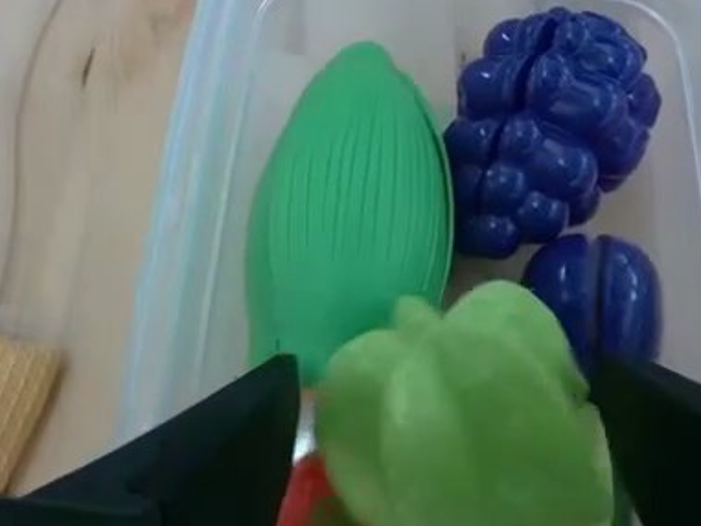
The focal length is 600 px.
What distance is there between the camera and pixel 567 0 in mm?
194

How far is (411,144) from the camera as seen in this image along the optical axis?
134mm

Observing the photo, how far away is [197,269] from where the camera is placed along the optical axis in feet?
0.388

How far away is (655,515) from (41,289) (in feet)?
0.516

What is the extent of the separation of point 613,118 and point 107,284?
5.36 inches

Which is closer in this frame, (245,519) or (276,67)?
(245,519)

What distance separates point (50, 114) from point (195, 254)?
102mm

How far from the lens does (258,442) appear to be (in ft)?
0.273

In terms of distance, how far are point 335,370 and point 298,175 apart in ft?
0.144

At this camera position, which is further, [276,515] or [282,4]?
[282,4]

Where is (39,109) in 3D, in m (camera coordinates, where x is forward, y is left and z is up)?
(0.187, 0.094, 0.047)

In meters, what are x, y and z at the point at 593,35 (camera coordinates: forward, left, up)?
(0.132, -0.055, 0.051)

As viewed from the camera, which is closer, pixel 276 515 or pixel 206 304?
pixel 276 515

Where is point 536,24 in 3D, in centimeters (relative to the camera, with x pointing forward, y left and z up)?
(13.2, -4.2, 5.4)

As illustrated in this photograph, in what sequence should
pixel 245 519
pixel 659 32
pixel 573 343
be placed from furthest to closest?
pixel 659 32 → pixel 573 343 → pixel 245 519

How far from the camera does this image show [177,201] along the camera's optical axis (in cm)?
11.7

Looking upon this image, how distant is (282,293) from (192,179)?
2.8cm

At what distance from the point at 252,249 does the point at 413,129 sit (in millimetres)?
45

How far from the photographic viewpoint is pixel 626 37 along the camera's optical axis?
0.431 feet

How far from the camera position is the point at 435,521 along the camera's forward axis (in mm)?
92

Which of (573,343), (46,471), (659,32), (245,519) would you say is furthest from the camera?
(659,32)

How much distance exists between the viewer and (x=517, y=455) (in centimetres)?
9.4

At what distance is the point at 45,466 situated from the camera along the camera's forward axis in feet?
0.500
